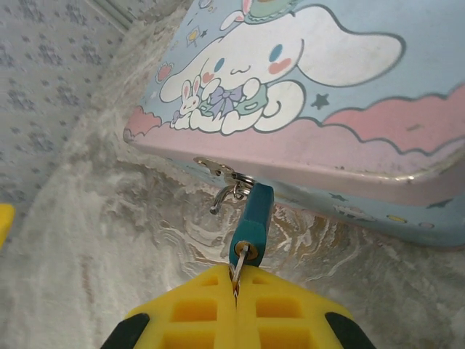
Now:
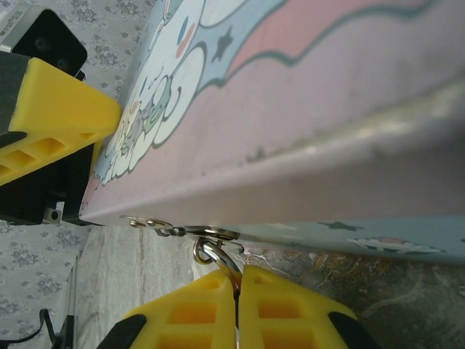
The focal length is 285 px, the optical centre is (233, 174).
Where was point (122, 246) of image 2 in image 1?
[52, 299]
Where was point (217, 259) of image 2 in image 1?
moved
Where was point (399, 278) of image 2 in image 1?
[346, 246]
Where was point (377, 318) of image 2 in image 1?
[338, 273]
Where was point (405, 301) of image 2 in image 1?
[352, 258]
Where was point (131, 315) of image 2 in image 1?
on the gripper
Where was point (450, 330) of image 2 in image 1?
[377, 264]
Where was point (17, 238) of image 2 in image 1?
out of view
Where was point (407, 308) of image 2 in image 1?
[354, 261]
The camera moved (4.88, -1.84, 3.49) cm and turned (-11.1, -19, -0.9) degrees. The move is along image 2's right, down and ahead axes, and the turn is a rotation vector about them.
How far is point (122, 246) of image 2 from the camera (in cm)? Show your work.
Match in image 1: (52, 299)
Lens distortion: small
Corrected for the turn = (52, 299) rotated by (11.1, 19, 0.9) degrees = (170, 224)
Parallax in x = 170 - 122 = 48 px
Pixels from centre = 170 - 233 = -63 px
Depth = (focal length * move right - pixels from centre * move ahead) / parallax = (285 * 4.88 - (-63) * 3.49) / 48 = (1390.8 - (-219.87)) / 48 = 1610.67 / 48 = 33.6 cm
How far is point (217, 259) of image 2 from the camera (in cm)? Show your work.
Match in image 1: it moved, so can't triangulate
Depth by eye ~ 8.7 cm
